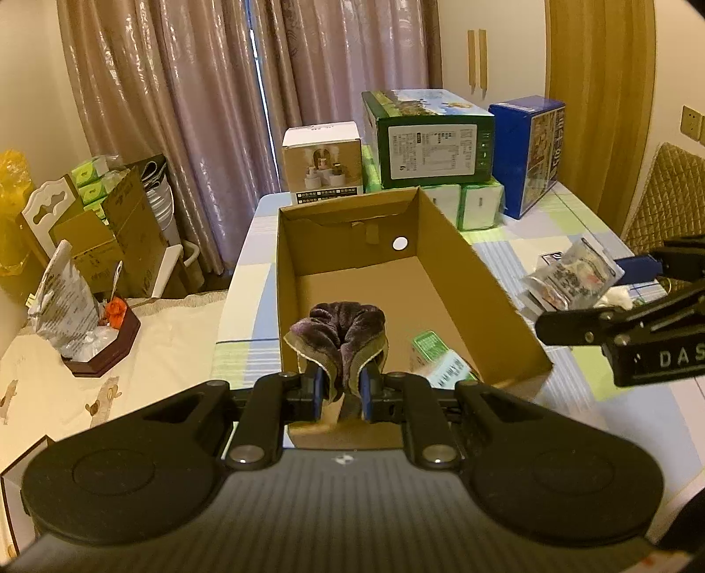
how far away is the snack packets at (573, 278) from the camera in this shot
Answer in cm.
Answer: 15.9
Give the depth of point (151, 267) relative to the camera. Answer in cm.
Answer: 111.0
How far back from the lens is point (195, 60)? Answer in cm.
Answer: 112.4
